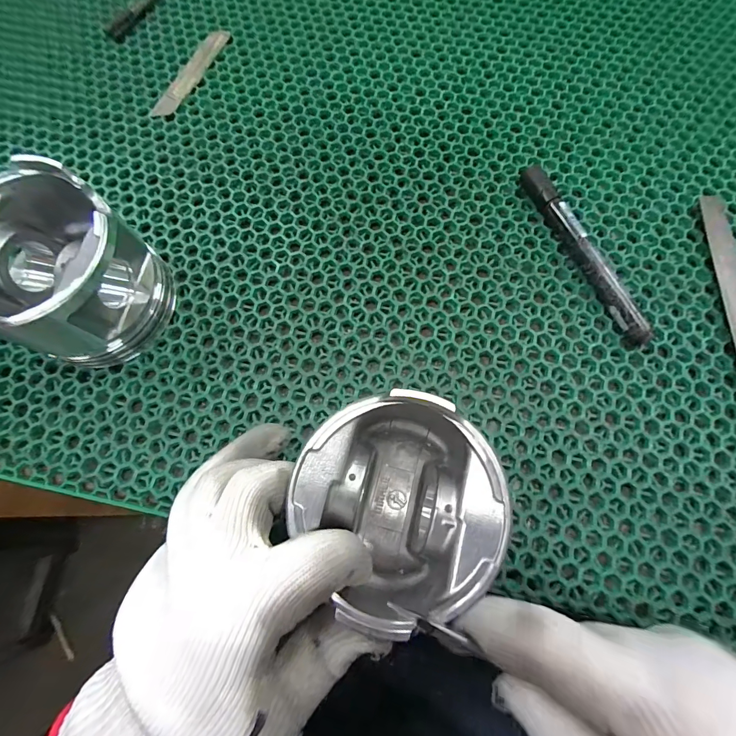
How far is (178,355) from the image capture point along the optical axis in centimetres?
25.8

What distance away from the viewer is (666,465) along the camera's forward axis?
0.234 meters

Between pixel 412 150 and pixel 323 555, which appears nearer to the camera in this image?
pixel 323 555

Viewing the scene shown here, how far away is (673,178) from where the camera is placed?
29.0cm

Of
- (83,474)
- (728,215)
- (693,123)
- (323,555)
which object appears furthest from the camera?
(693,123)

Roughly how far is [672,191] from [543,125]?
4.28 inches

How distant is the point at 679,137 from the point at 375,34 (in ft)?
0.869

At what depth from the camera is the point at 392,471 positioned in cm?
22.3

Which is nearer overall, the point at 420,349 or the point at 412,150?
the point at 420,349

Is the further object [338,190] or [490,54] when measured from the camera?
[490,54]

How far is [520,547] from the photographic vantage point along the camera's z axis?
0.223 meters

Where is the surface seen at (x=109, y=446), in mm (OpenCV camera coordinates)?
(-163, 49, 242)

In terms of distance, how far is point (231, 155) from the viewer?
0.302 metres

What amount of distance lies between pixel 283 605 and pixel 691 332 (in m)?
0.292

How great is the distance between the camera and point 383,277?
0.890 ft

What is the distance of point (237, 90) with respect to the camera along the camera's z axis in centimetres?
32.1

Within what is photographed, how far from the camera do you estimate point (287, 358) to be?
0.257 meters

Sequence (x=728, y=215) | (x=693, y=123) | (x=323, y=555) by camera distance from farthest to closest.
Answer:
(x=693, y=123), (x=728, y=215), (x=323, y=555)

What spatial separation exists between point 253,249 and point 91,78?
21.8 cm

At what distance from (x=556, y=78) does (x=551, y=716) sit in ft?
1.363

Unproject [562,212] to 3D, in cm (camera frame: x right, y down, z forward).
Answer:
(13.4, -10.8, 26.5)

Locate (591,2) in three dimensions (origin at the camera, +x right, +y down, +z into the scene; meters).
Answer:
(0.200, -0.326, 0.343)

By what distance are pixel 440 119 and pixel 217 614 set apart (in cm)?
35.6
